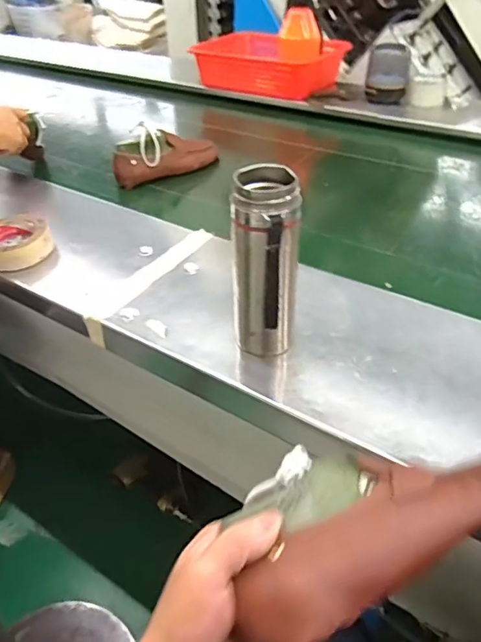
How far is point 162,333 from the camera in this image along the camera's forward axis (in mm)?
628

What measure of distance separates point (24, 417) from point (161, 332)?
34.18 inches

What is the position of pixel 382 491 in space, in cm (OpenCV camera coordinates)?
(9.9, 11.8, 35.6)

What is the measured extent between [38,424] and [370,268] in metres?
0.961

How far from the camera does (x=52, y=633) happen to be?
1.053 m

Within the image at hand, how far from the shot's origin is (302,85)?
1483 millimetres

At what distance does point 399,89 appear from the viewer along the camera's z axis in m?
1.345

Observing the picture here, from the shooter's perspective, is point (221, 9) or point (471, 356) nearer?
point (471, 356)

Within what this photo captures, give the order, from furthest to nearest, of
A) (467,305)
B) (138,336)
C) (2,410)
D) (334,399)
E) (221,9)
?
(221,9)
(2,410)
(467,305)
(138,336)
(334,399)

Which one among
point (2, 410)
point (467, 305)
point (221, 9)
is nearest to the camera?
point (467, 305)

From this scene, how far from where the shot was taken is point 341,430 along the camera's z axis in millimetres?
513

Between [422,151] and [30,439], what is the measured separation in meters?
1.255

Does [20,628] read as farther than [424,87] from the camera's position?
No

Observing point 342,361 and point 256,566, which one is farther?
point 342,361

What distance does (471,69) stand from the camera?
166.1 cm

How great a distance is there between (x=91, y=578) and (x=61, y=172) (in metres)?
0.946

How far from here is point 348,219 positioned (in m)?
1.573

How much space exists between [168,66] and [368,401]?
2.319m

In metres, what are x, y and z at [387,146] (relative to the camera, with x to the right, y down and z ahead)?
(0.396, -0.469, 1.386)

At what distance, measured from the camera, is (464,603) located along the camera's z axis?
0.744 metres

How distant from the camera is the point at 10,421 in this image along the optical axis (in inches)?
51.55

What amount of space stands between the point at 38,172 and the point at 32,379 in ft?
1.732

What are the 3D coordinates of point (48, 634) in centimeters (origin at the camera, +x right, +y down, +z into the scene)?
(-39.2, 64.2, 105.3)
